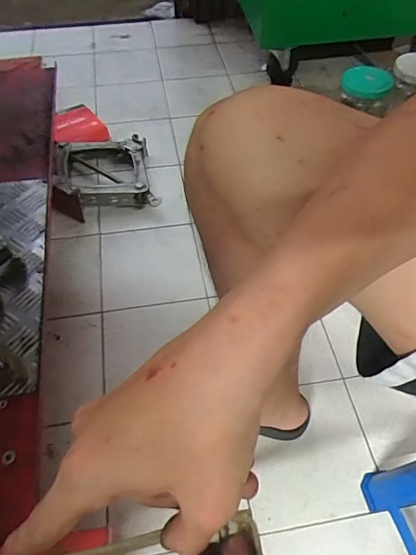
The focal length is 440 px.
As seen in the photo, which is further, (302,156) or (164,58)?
(164,58)

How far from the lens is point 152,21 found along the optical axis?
1.402 m

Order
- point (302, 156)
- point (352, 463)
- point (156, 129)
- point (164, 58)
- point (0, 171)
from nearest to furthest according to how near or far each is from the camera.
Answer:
point (302, 156), point (352, 463), point (0, 171), point (156, 129), point (164, 58)

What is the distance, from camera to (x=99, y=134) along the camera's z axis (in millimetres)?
1080

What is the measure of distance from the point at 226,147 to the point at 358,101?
79.6cm

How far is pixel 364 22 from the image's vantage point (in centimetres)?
114.5

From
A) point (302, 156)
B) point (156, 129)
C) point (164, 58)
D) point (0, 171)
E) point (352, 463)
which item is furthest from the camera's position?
point (164, 58)

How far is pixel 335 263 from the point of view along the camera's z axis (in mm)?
204

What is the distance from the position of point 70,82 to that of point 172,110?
0.290 meters

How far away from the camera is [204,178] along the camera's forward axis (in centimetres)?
33.5

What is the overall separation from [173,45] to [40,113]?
671 millimetres

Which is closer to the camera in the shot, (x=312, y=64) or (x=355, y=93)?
(x=355, y=93)

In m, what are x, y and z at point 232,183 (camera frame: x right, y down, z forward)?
(0.017, -0.067, 0.312)

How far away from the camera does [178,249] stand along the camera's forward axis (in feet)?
2.902

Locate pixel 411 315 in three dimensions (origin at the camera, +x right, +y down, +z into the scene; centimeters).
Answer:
(15.3, 2.9, 32.9)

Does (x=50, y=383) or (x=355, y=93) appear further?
(x=355, y=93)

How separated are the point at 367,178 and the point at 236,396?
0.442ft

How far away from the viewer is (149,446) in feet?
0.591

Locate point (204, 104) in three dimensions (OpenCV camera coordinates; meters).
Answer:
(-0.009, -0.466, 1.176)

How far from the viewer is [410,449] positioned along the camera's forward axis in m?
0.661

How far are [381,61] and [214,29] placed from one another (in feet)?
1.751

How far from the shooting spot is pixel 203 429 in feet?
0.569

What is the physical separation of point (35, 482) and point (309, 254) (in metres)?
0.428
